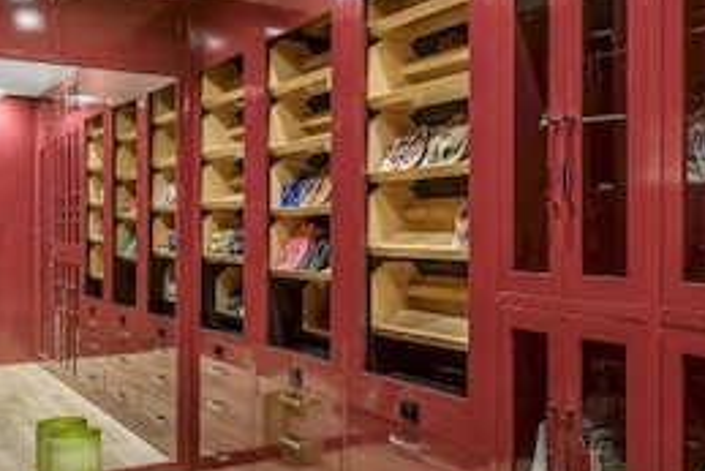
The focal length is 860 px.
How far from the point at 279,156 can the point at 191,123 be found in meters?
0.95

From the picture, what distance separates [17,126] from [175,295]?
2.09 m

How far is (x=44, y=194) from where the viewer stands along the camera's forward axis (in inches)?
235

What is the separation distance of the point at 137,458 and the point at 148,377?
1.41 ft

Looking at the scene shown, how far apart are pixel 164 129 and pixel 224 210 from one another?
2.73 feet

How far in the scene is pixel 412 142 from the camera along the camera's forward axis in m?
2.99

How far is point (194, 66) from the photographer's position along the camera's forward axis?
463 cm

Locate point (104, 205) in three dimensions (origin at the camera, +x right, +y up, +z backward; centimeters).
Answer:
(-142, 17, -541)

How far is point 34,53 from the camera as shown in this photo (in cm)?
442

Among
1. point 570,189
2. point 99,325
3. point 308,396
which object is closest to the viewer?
point 570,189

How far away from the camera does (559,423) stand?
2.09 metres

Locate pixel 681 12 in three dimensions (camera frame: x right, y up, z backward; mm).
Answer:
(702, 475, -1753)

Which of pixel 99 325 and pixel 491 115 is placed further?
pixel 99 325

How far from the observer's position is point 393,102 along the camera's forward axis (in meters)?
3.03

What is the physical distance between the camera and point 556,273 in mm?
2101

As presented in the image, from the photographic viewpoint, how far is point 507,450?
2283mm

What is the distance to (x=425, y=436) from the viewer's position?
2635 millimetres

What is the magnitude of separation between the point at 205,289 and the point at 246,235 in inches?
27.4

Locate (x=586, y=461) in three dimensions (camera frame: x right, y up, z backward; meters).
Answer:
(0.57, -0.55, -2.02)

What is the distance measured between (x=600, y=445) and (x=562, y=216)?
570 millimetres

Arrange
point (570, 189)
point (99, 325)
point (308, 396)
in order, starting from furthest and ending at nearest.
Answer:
point (99, 325) > point (308, 396) > point (570, 189)

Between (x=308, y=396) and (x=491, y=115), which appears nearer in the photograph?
(x=491, y=115)
